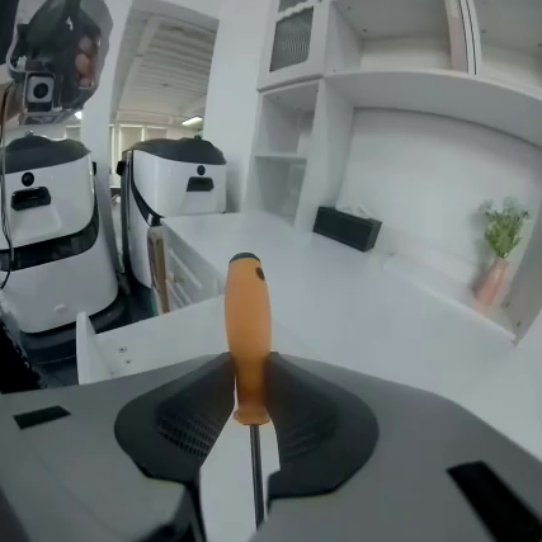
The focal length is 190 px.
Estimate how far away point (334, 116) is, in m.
0.539
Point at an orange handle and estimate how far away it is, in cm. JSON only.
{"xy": [246, 288], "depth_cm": 10.8}
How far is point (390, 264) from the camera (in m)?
0.493
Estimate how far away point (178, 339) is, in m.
0.318
